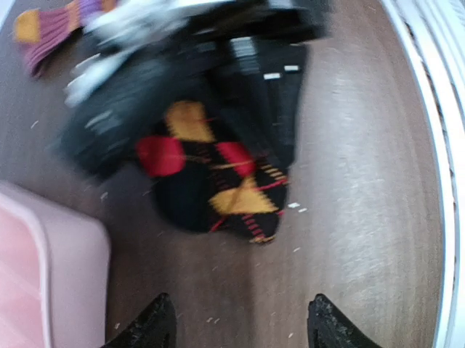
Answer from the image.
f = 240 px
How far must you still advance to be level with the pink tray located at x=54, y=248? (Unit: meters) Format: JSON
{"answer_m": 0.026}

